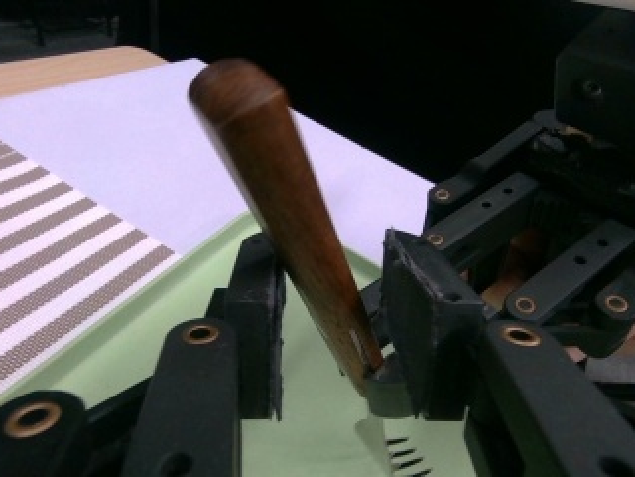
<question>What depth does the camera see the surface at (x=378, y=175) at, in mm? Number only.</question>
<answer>473</answer>
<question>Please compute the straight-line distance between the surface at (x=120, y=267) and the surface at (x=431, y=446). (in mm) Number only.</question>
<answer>212</answer>
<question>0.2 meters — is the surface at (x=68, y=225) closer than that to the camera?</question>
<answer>No.</answer>
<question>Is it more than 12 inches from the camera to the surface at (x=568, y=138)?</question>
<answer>No.</answer>
